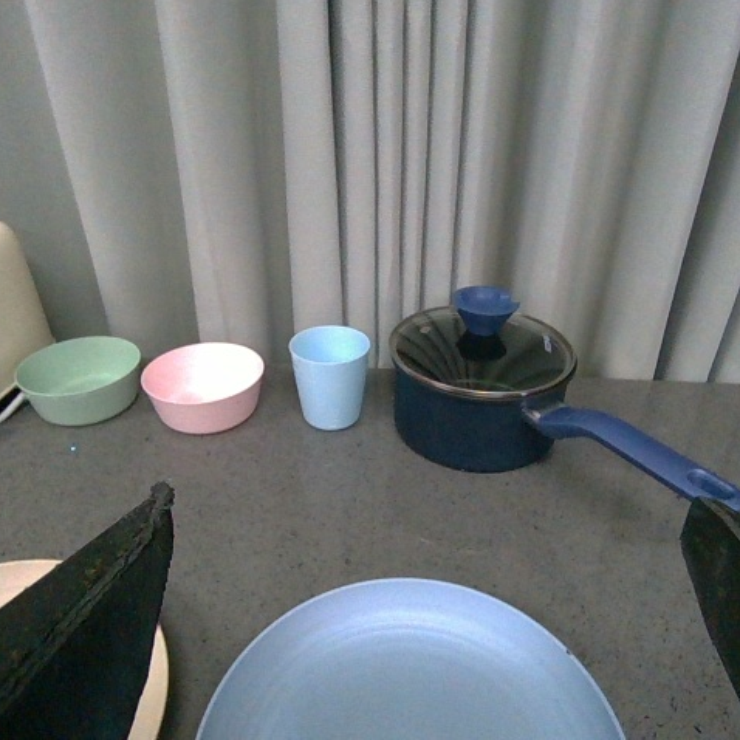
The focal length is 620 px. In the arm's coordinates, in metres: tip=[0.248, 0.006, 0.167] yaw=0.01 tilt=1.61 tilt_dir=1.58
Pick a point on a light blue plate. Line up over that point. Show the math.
Light blue plate: pixel (411, 671)
Where the gripper would land: below the picture
Error right in the picture ≈ 0.008 m
Error up in the picture ≈ 0.165 m
Picture right, in the arm's axes = (cos(yaw), sin(yaw)) = (cos(0.01), sin(0.01)) = (1.000, 0.010)
Picture up, in the arm's axes = (-sin(yaw), cos(yaw)) = (-0.010, 1.000)
Move = error right × picture right + error up × picture up = 0.008 × (1.000, 0.010) + 0.165 × (-0.010, 1.000) = (0.006, 0.165) m
Goal = tip + move = (0.248, 0.006) + (0.006, 0.165) = (0.254, 0.171) m
Length of the move = √(0.006² + 0.165²) = 0.165 m
Lined up before moving (within 0.02 m)? 0.165 ≥ 0.02, so no
